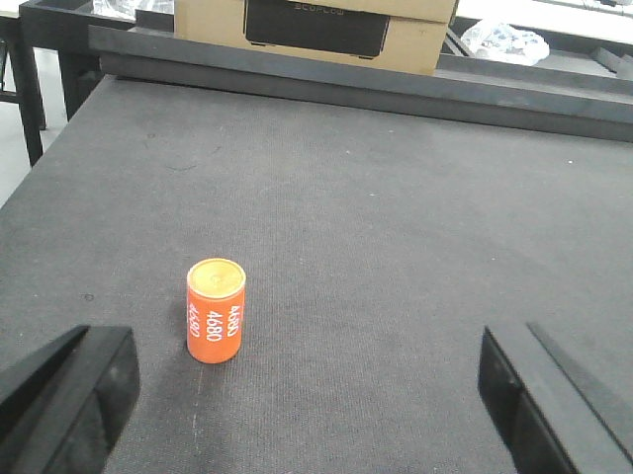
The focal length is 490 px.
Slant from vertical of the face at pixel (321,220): 90 deg
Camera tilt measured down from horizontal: 38 deg
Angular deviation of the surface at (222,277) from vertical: 88 deg
